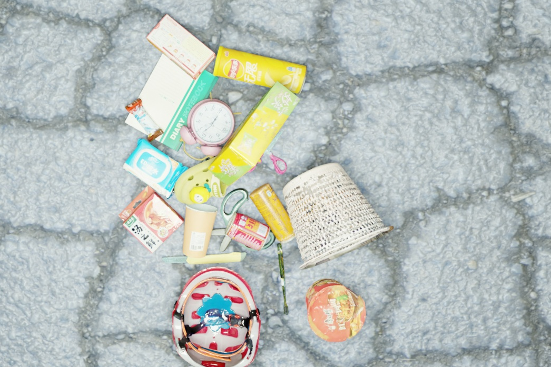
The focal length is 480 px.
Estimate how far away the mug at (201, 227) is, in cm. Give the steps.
Edge pixels: (202, 203), (195, 257)
Actual size across the line of sight ≈ 13.4 cm
Size in pixels = √((202 − 195)² + (257 − 203)²) = 54 px
Distance = focal length × actual size ÷ size in pixels = 480 × 13.4 ÷ 54 = 119.1 cm
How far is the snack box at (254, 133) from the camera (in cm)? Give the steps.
Edge pixels: (289, 90), (220, 181)
Actual size across the line of sight ≈ 25.6 cm
Size in pixels = √((289 − 220)² + (181 − 90)²) = 114 px
Distance = focal length × actual size ÷ size in pixels = 480 × 25.6 ÷ 114 = 107.8 cm
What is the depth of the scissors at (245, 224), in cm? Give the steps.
Edge pixels: (228, 192), (263, 249)
Actual size across the line of sight ≈ 16.5 cm
Size in pixels = √((263 − 228)² + (249 − 192)²) = 67 px
Distance = focal length × actual size ÷ size in pixels = 480 × 16.5 ÷ 67 = 118.2 cm
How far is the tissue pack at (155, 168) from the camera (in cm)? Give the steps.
Edge pixels: (131, 153), (175, 183)
Actual size across the line of sight ≈ 12.8 cm
Size in pixels = √((175 − 131)² + (183 − 153)²) = 53 px
Distance = focal length × actual size ÷ size in pixels = 480 × 12.8 ÷ 53 = 115.9 cm
